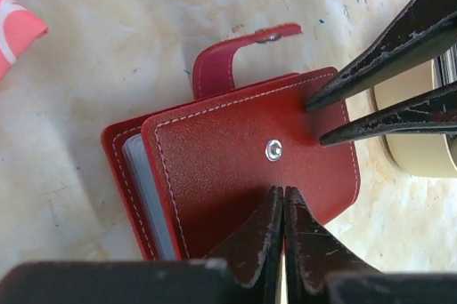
Question: Hey, is the hand aimed at the beige tray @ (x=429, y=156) to within about 5 cm? Return a boolean.
Answer: False

Question: In gripper-forward terms, how far away is the beige tray from the tips?
Answer: 6.5 cm.

